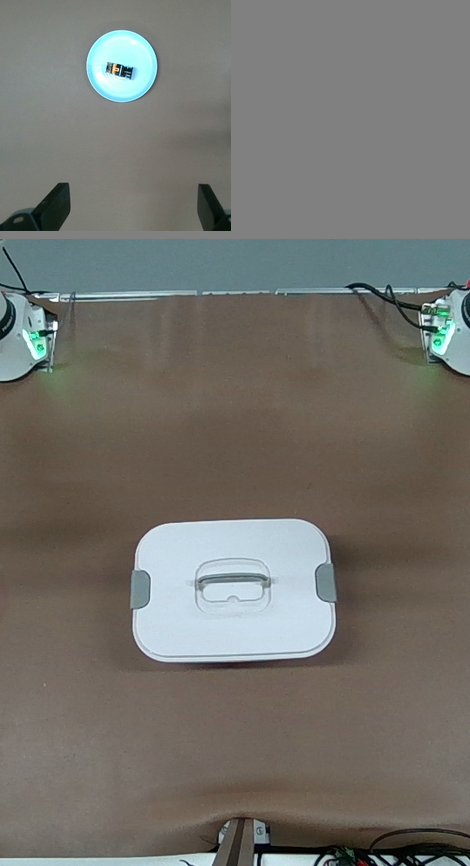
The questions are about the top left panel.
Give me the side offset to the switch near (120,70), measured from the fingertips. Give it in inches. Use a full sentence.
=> The arm's lateral step to align the jaws with the switch near (120,70) is 2.3in left.
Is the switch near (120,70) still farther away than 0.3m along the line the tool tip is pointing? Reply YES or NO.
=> YES
